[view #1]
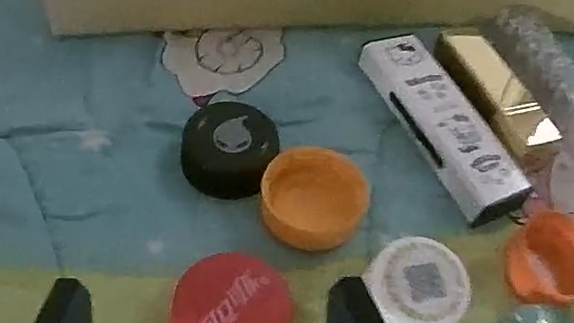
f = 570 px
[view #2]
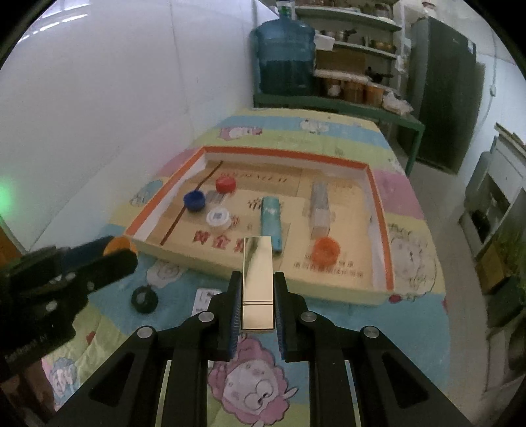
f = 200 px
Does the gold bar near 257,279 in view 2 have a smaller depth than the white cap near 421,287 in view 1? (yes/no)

Yes

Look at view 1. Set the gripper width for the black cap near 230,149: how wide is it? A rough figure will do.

1 inch

